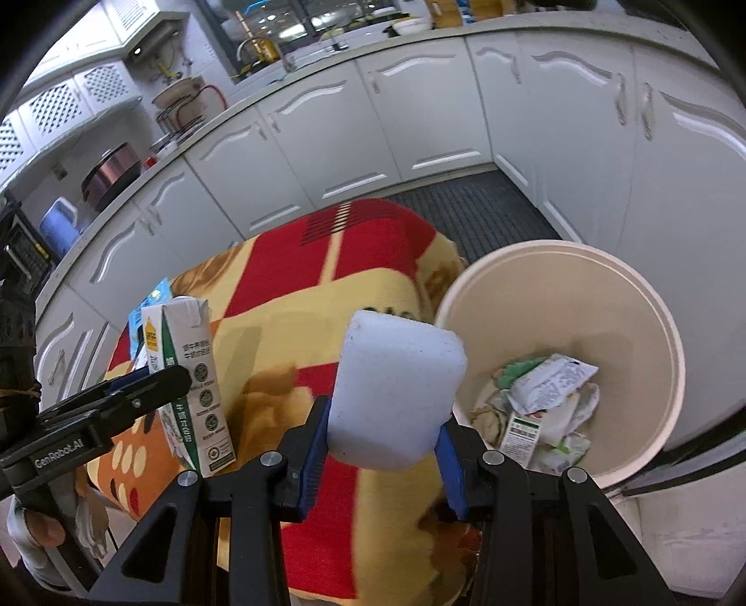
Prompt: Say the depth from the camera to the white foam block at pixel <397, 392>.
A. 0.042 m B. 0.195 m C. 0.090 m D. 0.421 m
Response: C.

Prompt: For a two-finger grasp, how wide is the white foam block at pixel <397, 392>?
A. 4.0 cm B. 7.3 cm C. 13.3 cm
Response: A.

